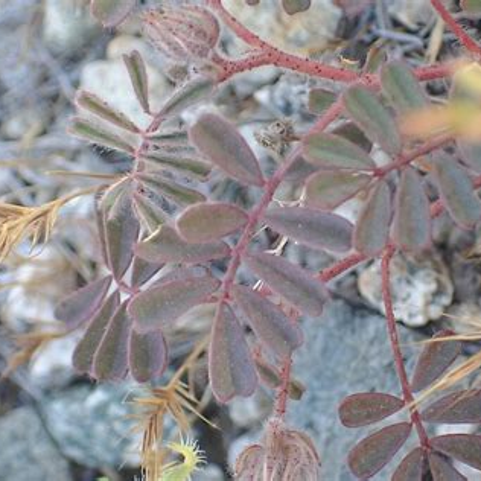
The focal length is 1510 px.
**Question:** Hey, how wide's the purple-tinged leaf at pixel (230, 358)?
**Answer:** ~0.5 cm

**Question:** How big is the white rock at pixel (410, 289) along its longest side?
**Answer:** ~1.4 cm

**Question:** What's the z-distance of the pink flower bud at pixel (181, 32) from the camera?
**Answer:** ~16.5 cm

**Question:** Check the length of the purple-tinged leaf at pixel (230, 358).
**Answer:** ~1.0 cm

**Question:** Please give distance of the pink flower bud at pixel (181, 32) from the reddish stem at pixel (398, 349).
**Answer:** ~4.5 cm

